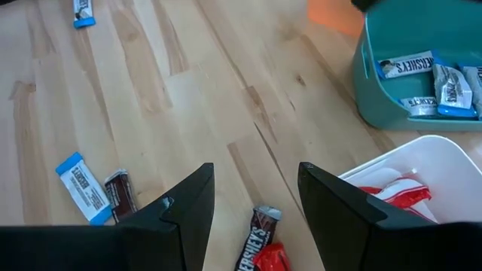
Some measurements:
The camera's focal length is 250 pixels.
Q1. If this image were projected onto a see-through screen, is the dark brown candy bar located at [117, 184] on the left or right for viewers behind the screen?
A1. right

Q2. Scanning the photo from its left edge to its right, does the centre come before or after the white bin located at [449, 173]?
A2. before

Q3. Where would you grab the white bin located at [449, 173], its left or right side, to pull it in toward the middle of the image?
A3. left

